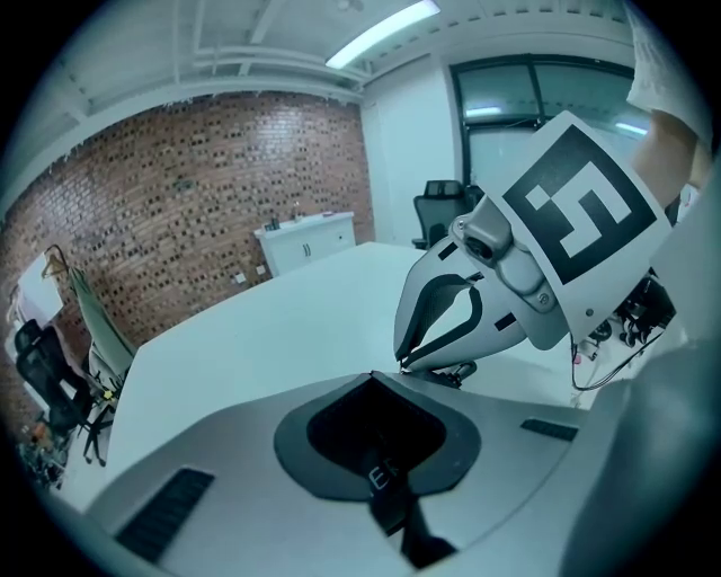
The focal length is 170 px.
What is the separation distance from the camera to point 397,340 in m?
0.169

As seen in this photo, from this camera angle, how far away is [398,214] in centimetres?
230.4

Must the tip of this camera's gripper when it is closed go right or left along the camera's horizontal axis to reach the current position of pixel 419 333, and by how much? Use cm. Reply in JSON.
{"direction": "right", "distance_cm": 4.5}

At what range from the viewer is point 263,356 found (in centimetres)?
22.4

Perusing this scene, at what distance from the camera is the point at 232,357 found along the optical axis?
0.725 ft

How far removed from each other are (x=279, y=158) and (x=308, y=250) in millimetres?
1121

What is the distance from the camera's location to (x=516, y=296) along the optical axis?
97mm

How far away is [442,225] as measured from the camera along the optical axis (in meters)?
1.292

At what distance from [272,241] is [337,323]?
55.76 inches

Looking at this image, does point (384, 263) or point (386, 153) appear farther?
point (386, 153)

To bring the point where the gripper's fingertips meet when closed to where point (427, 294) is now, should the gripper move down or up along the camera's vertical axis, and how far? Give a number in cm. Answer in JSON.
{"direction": "up", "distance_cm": 4.7}

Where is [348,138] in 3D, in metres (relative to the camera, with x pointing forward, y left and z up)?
(1.923, 0.269, 2.080)

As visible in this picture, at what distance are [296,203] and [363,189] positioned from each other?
107.0 cm

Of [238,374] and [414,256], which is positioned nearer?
[238,374]

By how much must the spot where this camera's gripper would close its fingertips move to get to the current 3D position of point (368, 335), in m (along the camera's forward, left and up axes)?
(0.134, 0.007, -0.016)

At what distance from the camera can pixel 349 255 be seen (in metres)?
0.523

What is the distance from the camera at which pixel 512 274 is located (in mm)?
98

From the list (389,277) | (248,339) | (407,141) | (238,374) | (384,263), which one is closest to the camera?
(238,374)

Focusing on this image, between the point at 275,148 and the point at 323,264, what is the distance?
75.53 inches

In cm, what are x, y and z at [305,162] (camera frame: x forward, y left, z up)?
(169.4, 73.3, 147.6)

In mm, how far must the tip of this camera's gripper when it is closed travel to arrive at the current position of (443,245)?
109

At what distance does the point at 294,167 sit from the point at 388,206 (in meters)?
1.356

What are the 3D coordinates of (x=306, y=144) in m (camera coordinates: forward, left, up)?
(1.618, 0.722, 1.695)

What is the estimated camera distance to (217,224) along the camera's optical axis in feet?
4.257

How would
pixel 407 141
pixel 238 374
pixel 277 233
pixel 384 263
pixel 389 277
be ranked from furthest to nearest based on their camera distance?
pixel 407 141 > pixel 277 233 > pixel 384 263 > pixel 389 277 > pixel 238 374

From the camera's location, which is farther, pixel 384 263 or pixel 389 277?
pixel 384 263

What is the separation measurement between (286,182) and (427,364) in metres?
2.171
